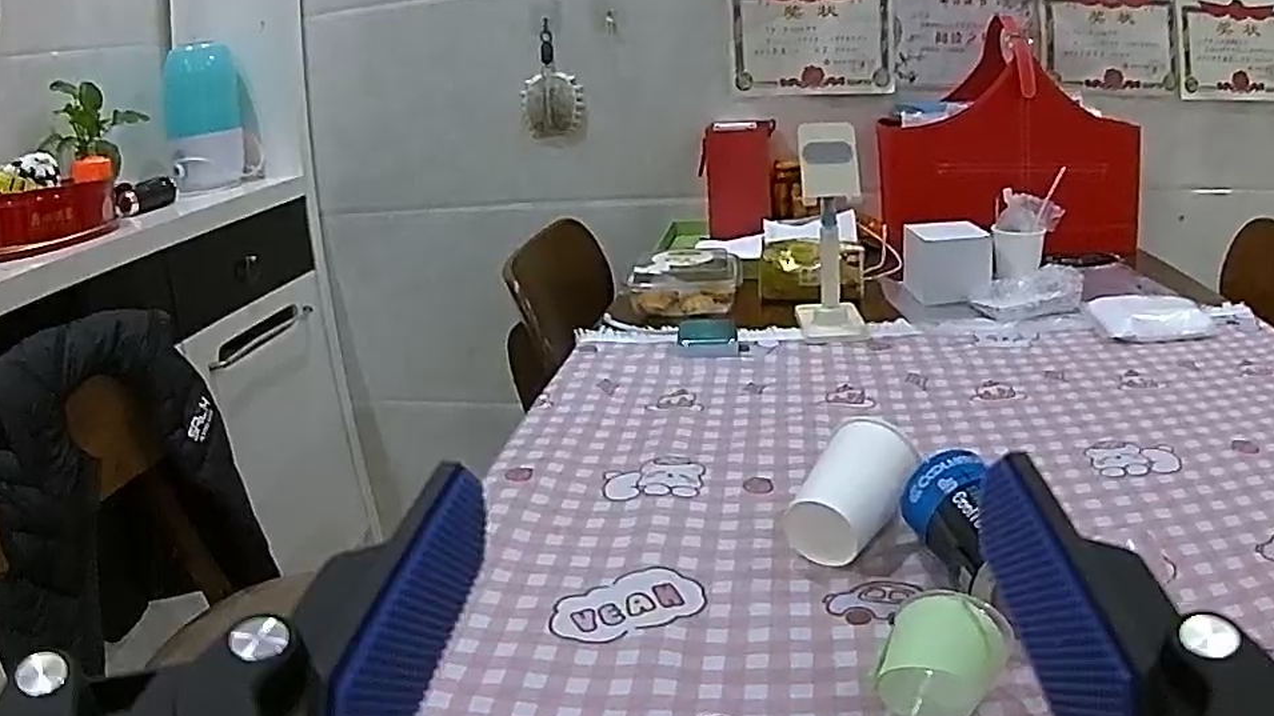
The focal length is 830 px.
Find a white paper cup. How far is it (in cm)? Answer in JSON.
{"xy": [843, 506], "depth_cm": 49.0}
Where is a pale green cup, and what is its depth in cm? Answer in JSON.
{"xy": [939, 662], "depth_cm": 34.1}
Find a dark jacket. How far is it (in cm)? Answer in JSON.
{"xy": [88, 572], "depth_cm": 67.4}
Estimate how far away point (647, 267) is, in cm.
104.8
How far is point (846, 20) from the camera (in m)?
1.361
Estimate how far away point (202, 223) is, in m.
1.147
